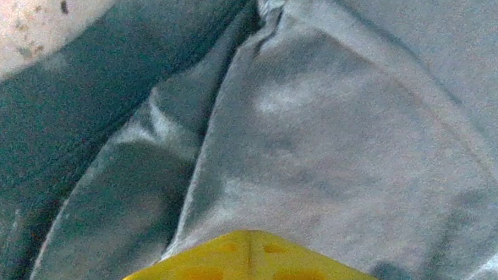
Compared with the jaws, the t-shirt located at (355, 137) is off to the right.
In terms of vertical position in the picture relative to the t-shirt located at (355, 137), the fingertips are further down.
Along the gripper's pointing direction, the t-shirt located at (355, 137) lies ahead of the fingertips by 2.0 inches.
